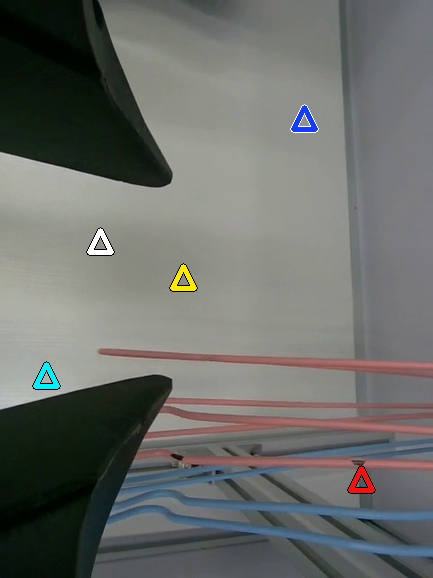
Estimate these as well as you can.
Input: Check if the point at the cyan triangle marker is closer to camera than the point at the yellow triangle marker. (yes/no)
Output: Yes
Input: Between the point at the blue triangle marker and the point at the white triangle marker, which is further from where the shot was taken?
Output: The point at the blue triangle marker
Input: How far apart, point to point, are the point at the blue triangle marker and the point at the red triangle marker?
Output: 66.3 cm
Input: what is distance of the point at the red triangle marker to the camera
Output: 58.9 cm
